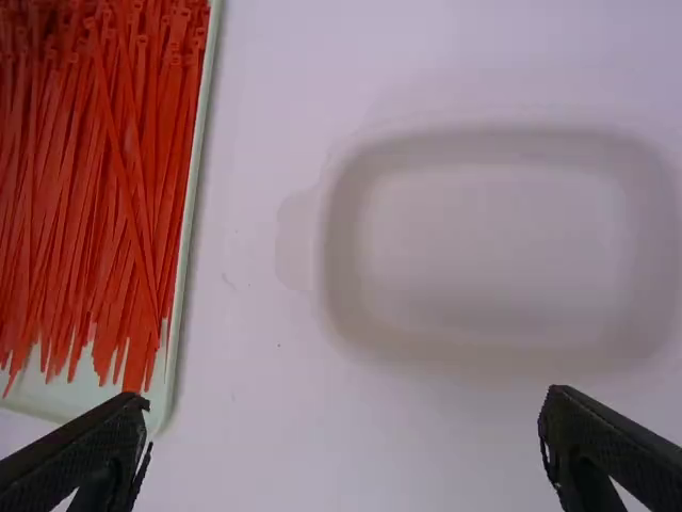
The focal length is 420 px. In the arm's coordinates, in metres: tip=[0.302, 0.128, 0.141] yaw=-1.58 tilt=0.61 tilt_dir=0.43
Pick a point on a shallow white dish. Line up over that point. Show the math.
Shallow white dish: at (490, 245)
Spot straight below the gripper: (424, 341)
Error right in the picture ≈ 0.041 m
Error up in the picture ≈ 0.057 m
Picture right, in the arm's axes = (cos(yaw), sin(yaw)) = (cos(-1.58), sin(-1.58)) = (-0.009, -1.000)
Picture up, in the arm's axes = (-sin(yaw), cos(yaw)) = (1.000, -0.009)
Move = error right · picture right + error up · picture up = 0.041 · (-0.009, -1.000) + 0.057 · (1.000, -0.009) = (0.057, -0.042) m
Goal = tip + move = (0.302, 0.128) + (0.057, -0.042) = (0.359, 0.086) m
Length of the move = √(0.057² + (-0.042)²) = 0.071 m
Lined up before the move (within 0.02 m)? 0.071 ≥ 0.02, so no
